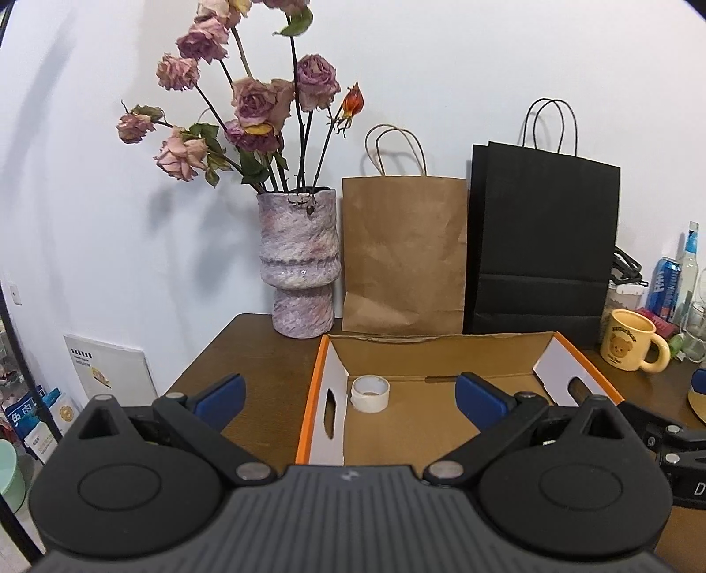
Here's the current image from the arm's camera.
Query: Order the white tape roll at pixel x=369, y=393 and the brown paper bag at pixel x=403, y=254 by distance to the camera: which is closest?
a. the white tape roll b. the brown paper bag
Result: a
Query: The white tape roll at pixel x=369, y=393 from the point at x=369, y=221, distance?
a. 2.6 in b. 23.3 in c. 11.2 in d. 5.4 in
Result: c
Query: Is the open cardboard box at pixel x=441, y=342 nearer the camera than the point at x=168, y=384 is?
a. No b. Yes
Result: b
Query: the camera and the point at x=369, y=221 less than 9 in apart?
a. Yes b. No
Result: b
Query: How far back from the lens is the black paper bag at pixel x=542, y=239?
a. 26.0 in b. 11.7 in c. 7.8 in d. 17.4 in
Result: d
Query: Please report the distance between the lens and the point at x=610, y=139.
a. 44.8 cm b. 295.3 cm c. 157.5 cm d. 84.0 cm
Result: a
